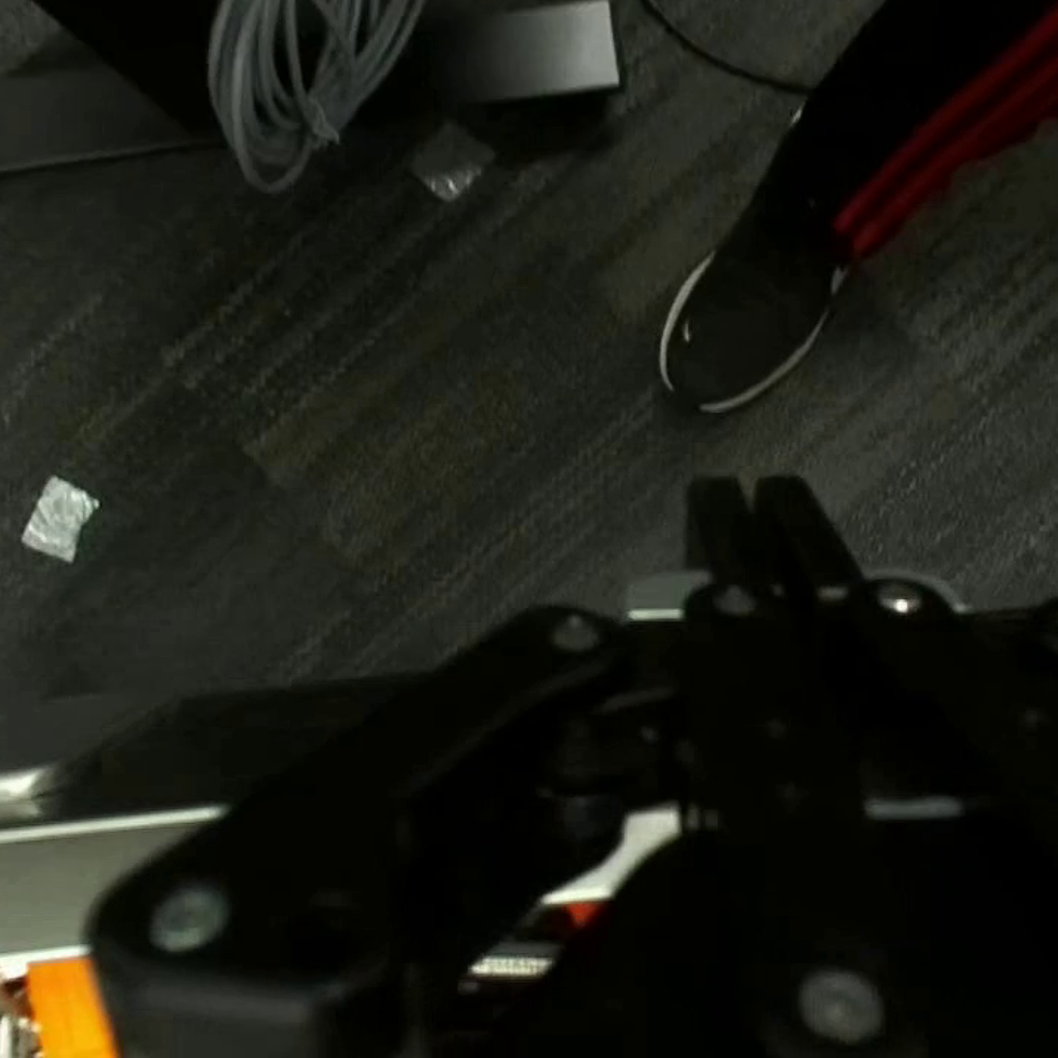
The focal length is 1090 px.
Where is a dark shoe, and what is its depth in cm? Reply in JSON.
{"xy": [747, 315], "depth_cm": 98.7}
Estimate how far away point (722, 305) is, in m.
0.99
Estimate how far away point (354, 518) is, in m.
1.01
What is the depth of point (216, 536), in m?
1.01
